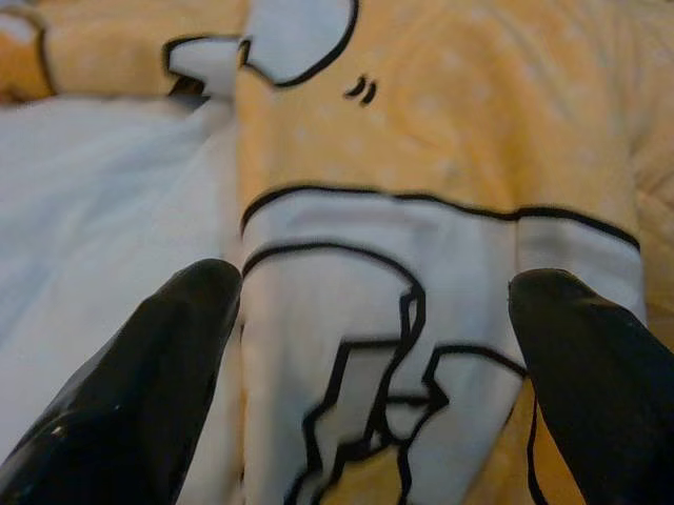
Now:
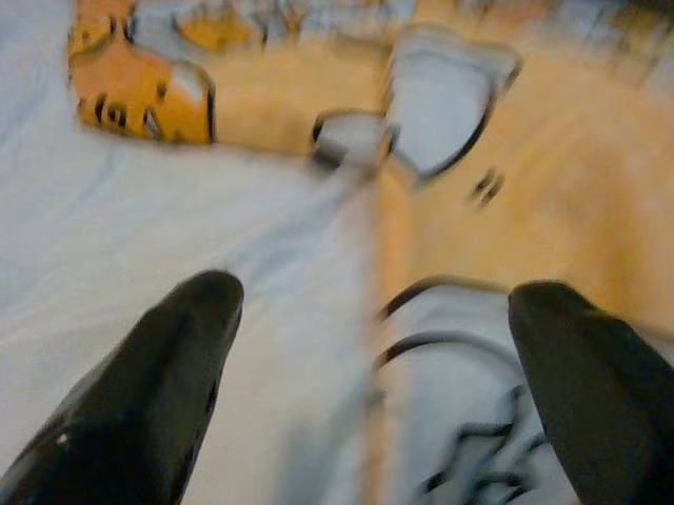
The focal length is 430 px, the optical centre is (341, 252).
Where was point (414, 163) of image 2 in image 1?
[272, 71]
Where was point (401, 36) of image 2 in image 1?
out of view
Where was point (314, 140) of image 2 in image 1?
[166, 70]
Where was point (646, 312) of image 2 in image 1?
[538, 193]
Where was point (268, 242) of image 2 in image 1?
[101, 175]
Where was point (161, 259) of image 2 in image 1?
out of view
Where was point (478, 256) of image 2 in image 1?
[349, 159]
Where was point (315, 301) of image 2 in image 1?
[152, 227]
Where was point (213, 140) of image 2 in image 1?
[53, 85]
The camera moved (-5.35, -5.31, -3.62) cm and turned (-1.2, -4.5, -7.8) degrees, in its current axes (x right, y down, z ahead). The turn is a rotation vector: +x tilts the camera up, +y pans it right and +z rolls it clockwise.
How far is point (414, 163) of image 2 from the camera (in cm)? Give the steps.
In image 1: (272, 71)
Lens distortion: small
Corrected for the turn = (272, 71) rotated by (1.2, 4.5, 7.8) degrees = (331, 56)
Parallax in y = 56 - 163 = -107 px
Pixels from centre = 56 - 252 = -196 px
Depth = (focal length · move down - pixels from centre · move ahead) / parallax = (430 · (-5.31) - (-196) · (-3.62)) / (-107) = (-2283.3 - 709.52) / (-107) = -2992.82 / (-107) = 28.0 cm
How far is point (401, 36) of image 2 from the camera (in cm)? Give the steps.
In image 1: out of view, so can't triangulate
Depth ≈ 36.5 cm
